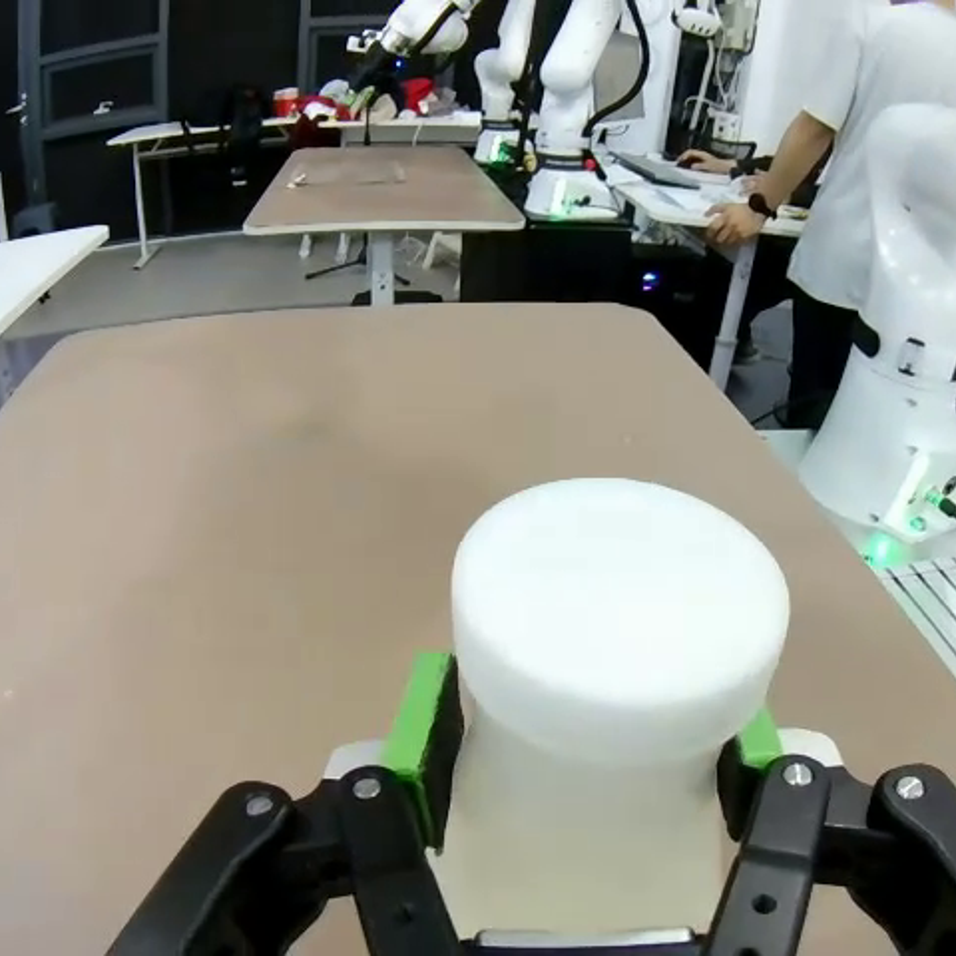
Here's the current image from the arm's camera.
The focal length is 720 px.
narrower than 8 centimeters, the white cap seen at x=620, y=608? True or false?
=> True.
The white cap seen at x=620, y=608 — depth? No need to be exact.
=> Roughly 4 inches.
